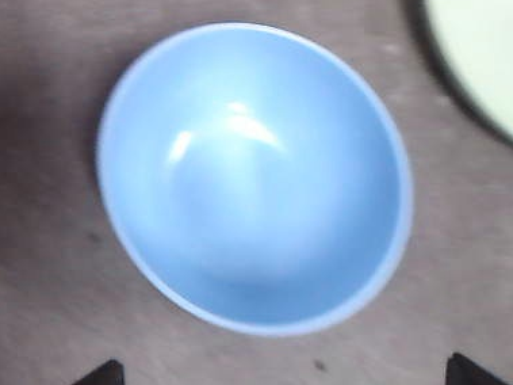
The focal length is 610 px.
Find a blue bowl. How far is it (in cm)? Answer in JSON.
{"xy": [255, 168], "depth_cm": 31.2}
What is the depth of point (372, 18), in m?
0.368
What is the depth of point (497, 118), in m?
0.356
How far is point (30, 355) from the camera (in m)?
0.265
